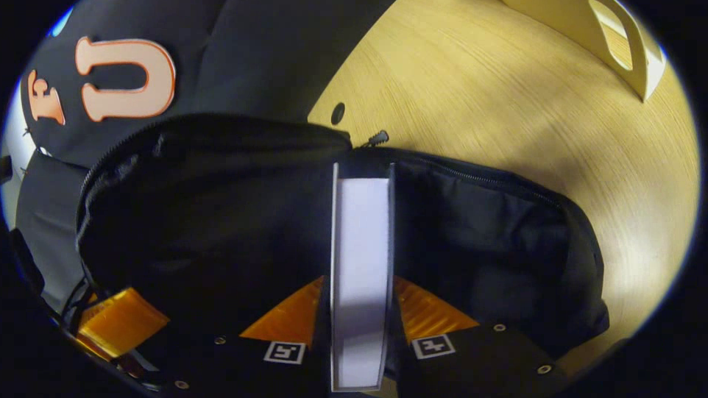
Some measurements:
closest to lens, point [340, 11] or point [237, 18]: Point [237, 18].
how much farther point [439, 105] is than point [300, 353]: 193 mm.
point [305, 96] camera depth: 554 mm.
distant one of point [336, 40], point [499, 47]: Point [336, 40].
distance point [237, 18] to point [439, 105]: 401 mm.
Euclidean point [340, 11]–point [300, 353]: 546 mm.
